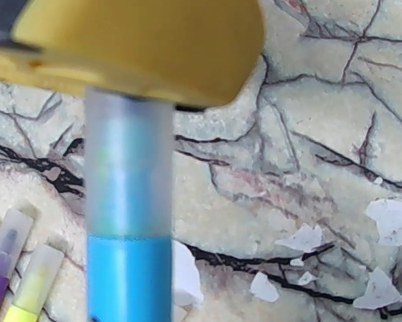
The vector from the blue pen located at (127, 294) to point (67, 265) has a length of 17.0 cm.
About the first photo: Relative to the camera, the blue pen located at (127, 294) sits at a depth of 7.2 cm.
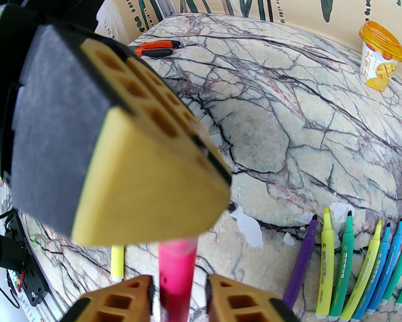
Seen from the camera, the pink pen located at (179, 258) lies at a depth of 7.8 cm.
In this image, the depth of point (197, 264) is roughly 20.6 cm.
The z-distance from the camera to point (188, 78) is 35.3 cm.
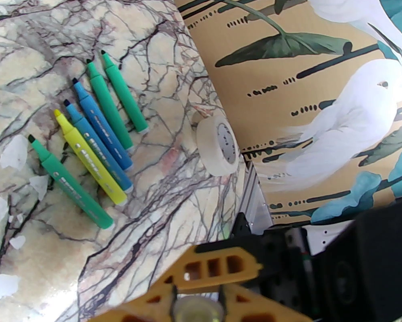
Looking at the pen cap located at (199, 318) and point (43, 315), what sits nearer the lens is the pen cap located at (199, 318).
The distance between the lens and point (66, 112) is 24.6 cm.
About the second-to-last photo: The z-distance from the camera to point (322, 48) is 30.1 cm.
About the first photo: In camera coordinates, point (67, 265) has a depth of 23.0 cm.
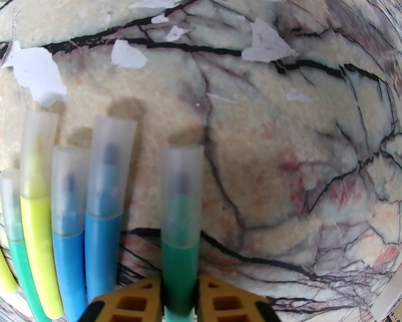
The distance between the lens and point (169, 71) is 7.2 cm.
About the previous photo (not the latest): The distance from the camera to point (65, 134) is 23.3 cm.
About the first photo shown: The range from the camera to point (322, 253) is 21.8 cm.
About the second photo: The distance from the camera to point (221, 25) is 42.8 cm.
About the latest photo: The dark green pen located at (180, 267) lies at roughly 7.6 cm from the camera.
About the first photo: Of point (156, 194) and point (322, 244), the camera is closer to point (156, 194).
